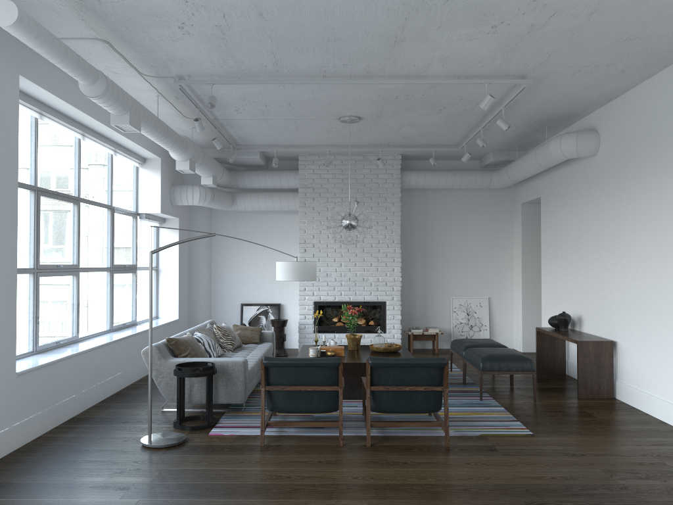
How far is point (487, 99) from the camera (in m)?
5.45
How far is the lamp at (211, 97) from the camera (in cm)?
551.5
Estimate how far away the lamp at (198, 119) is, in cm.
639.0
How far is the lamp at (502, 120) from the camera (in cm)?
637.1
